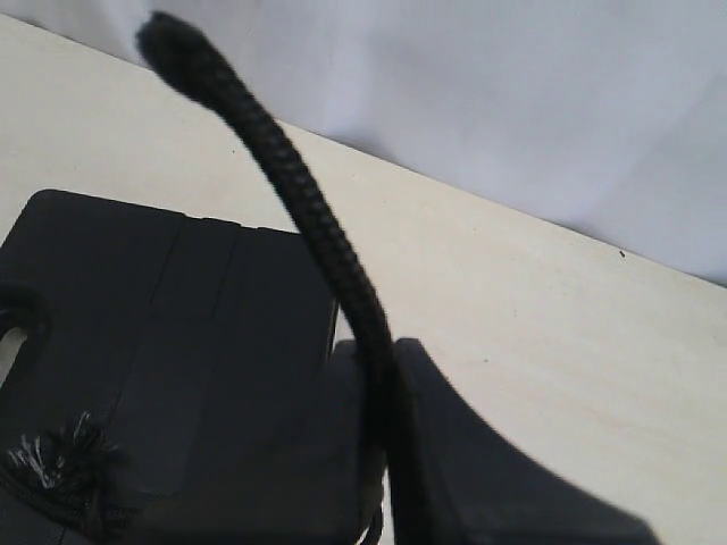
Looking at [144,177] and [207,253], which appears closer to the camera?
[207,253]

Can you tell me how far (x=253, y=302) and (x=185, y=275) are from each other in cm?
4.7

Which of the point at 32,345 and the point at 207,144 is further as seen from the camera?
the point at 207,144

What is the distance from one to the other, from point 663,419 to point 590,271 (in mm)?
134

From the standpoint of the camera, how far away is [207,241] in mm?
377

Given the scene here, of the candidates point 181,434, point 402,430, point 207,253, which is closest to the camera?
point 402,430

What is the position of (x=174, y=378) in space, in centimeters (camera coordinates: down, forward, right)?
(7.3, 32.1, -10.7)

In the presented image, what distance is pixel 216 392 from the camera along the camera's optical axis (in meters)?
0.320

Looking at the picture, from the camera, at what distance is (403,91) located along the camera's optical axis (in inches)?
18.83

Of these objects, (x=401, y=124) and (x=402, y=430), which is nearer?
(x=402, y=430)

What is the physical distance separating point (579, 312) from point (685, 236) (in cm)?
12.2

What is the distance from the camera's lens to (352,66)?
0.477 m

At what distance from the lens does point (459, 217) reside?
1.685 feet

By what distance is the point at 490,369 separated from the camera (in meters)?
0.429

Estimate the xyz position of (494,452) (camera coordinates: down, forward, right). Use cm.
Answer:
(2.6, 7.3, 1.7)

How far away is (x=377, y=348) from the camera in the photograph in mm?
105

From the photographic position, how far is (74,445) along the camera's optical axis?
0.959 feet

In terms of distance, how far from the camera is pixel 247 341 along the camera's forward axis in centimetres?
34.0

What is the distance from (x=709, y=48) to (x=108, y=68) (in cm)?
50.6

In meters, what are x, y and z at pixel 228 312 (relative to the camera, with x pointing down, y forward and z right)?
(0.039, 0.349, -0.083)

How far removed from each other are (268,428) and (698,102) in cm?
36.6

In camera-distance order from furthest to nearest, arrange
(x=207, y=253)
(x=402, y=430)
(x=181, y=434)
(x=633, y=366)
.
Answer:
(x=633, y=366)
(x=207, y=253)
(x=181, y=434)
(x=402, y=430)

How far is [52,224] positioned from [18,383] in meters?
0.106
